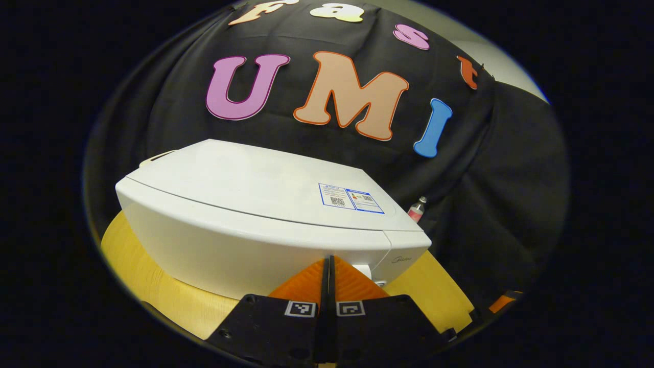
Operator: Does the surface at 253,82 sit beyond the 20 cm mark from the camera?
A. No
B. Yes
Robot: B.
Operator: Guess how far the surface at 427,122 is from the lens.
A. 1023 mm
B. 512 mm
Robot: B.
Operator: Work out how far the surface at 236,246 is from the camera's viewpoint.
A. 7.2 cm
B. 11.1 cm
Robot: B.
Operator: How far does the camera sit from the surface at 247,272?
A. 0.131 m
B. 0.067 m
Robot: A.
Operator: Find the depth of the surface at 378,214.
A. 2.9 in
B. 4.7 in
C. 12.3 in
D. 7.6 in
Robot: D.
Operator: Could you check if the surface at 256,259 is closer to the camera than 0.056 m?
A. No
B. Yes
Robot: A.
